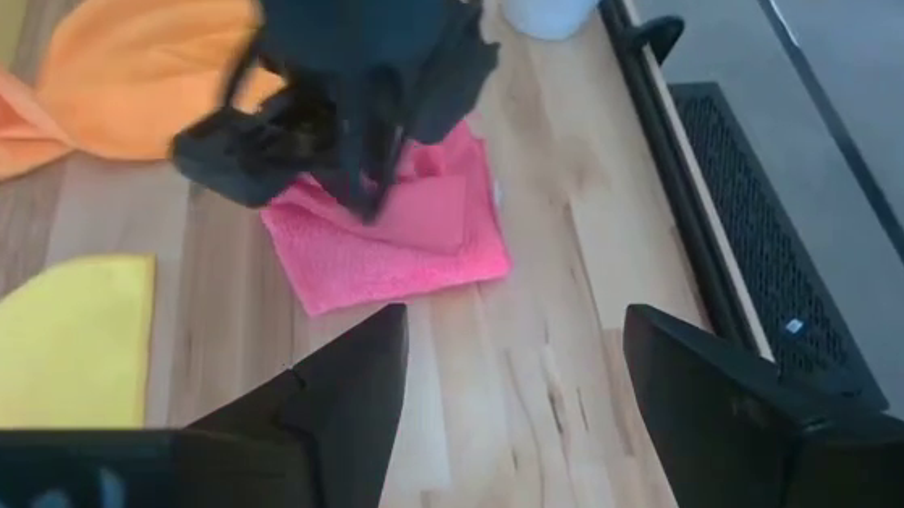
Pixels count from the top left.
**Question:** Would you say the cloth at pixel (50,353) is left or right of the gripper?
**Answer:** Left, no doubt.

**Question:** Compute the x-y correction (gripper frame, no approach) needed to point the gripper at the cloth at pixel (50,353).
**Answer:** Go 27.5cm left and 13.2cm down.

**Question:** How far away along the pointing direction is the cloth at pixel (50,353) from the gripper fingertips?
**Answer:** It's 18.5cm.

